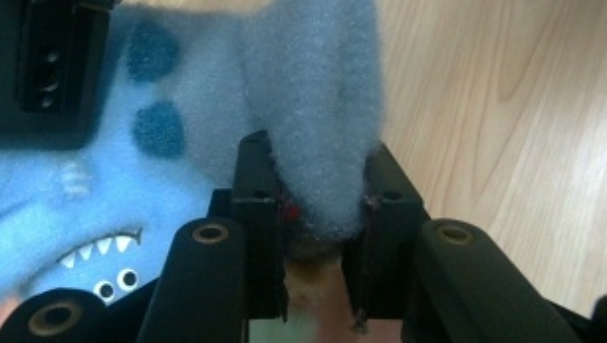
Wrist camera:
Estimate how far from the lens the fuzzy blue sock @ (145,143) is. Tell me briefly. Roughly 9.6 centimeters.
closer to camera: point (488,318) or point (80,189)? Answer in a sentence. Point (488,318) is closer.
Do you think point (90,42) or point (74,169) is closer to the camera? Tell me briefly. point (90,42)
